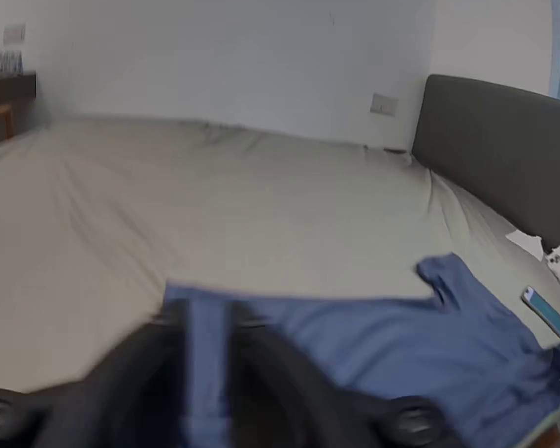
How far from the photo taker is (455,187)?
121.8cm

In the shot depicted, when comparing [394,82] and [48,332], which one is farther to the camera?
[394,82]

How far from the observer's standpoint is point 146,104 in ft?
3.82

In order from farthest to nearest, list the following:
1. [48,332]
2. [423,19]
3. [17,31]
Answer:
[423,19] > [17,31] > [48,332]

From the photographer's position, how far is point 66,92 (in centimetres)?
101.8

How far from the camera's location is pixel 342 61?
1291mm

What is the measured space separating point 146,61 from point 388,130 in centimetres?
137.3

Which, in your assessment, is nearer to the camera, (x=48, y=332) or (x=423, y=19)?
(x=48, y=332)

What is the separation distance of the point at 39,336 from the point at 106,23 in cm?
140.3

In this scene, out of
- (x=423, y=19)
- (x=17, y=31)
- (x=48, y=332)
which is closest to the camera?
(x=48, y=332)

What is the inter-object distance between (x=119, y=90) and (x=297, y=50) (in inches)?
36.42

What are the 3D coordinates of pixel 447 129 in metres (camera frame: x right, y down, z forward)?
(0.880, -0.424, 1.239)

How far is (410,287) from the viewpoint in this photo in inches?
22.20

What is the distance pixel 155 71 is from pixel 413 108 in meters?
1.46

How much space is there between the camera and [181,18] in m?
1.02

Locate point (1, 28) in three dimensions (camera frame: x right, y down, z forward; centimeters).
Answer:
(-148.1, -104.6, 70.6)

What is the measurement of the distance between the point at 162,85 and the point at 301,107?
27.87 inches

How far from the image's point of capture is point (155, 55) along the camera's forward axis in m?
1.07

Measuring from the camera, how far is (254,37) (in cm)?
114.2

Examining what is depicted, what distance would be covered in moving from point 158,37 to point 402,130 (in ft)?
4.71

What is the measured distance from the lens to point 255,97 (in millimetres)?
1279

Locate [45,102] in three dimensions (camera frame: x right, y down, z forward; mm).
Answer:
(-1216, -614, 1005)
